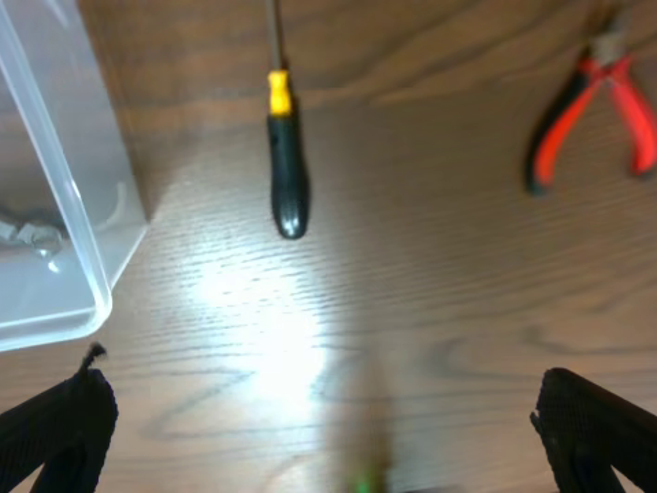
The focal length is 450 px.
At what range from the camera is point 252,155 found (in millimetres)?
272

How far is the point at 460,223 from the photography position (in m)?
0.299

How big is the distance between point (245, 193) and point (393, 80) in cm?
11.3

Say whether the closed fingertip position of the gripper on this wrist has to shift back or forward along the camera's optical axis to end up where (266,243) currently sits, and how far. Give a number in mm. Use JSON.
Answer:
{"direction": "forward", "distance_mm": 202}

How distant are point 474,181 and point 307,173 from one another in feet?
0.353

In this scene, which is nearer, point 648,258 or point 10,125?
point 10,125

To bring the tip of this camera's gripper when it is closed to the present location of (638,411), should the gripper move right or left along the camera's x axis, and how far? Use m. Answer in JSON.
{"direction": "right", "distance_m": 0.053}

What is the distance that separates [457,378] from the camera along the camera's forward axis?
0.353 metres

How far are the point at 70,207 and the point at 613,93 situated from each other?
0.984 ft

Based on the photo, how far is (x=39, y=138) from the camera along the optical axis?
0.166 m

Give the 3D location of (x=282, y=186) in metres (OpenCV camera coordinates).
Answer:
(-0.027, -0.035, 0.262)

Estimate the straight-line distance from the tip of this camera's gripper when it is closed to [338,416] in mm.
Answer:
289

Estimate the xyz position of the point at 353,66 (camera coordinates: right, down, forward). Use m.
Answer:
(0.014, -0.103, 0.254)

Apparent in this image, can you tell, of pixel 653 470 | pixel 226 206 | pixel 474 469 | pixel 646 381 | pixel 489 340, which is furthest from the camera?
pixel 474 469

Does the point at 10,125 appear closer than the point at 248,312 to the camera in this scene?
Yes

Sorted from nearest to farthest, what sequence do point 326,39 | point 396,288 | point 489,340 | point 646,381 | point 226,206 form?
point 326,39 → point 226,206 → point 396,288 → point 489,340 → point 646,381

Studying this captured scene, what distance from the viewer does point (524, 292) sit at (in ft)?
1.062

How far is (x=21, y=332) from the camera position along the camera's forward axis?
0.679ft

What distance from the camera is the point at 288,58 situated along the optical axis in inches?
9.87

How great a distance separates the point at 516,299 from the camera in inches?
12.82

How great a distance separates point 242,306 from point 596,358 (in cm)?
27.9

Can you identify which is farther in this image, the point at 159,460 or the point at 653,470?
the point at 159,460

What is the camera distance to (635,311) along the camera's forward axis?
1.101ft

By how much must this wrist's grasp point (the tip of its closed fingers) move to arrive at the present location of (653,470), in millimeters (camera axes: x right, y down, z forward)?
(49, -2, -30)

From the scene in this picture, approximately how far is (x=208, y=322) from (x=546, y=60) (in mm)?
276

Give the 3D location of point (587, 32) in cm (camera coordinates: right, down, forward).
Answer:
(14.9, -12.3, 25.4)

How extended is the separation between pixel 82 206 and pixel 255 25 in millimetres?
136
